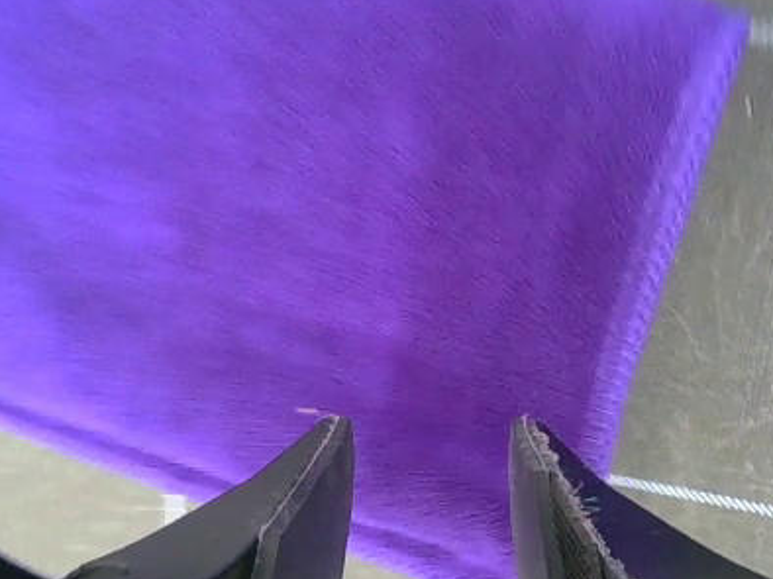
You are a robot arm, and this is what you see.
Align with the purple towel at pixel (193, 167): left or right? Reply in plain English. Left!
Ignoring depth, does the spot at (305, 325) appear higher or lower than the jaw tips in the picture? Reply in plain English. In the picture, the spot at (305, 325) appears higher than the jaw tips.
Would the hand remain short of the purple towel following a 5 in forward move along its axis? no
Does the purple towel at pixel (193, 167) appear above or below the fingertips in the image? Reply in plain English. In the image, the purple towel at pixel (193, 167) is above the fingertips.
